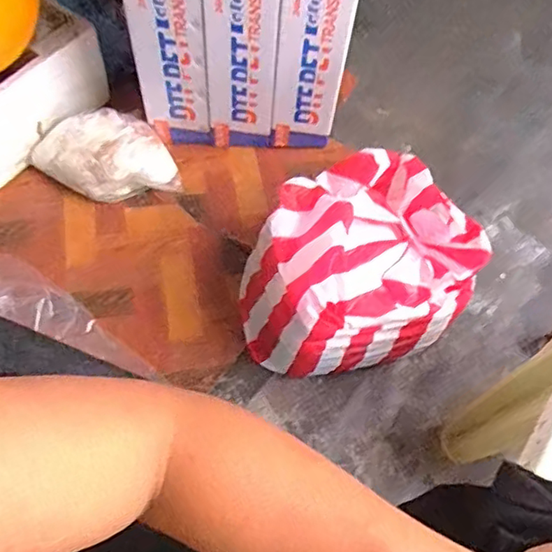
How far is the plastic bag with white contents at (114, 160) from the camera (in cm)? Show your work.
Opposite edges: (29, 163), (163, 142)
True size ≈ 33.4 cm
Size in pixels = sqrt((163 - 29)^2 + (163 - 142)^2) = 136 px
Focal length ≈ 560 px
Depth = focal length * true size / size in pixels = 560 * 33.4 / 136 = 137.5 cm
